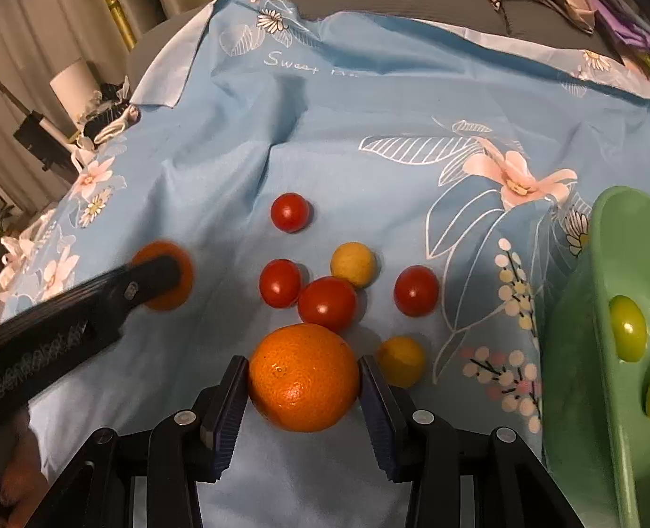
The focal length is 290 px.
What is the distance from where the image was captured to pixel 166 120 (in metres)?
0.414

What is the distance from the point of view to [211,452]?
61 millimetres

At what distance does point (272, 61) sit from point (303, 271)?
41.3 cm

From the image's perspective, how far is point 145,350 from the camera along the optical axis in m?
0.168

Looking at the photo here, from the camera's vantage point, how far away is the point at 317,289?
15.2 cm

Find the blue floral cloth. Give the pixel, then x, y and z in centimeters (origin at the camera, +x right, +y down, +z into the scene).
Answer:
(353, 153), at (2.3, -8.5, 21.3)

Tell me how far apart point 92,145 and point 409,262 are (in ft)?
2.317

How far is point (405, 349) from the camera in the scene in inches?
5.04

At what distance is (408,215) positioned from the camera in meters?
0.193

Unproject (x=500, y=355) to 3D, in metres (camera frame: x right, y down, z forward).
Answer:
(0.083, 0.040, 0.114)

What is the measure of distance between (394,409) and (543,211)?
0.159 m

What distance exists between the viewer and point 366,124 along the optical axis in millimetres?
274

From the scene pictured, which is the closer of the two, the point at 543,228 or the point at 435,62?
the point at 543,228

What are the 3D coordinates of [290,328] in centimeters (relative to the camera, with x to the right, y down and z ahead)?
(-1.3, 2.4, 10.6)

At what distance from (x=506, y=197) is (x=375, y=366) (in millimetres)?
152

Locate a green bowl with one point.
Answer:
(588, 366)

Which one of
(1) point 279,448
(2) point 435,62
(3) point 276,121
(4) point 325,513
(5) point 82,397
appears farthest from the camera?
(2) point 435,62

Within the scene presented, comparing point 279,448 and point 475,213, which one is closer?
point 279,448

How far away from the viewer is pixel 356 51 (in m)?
0.366
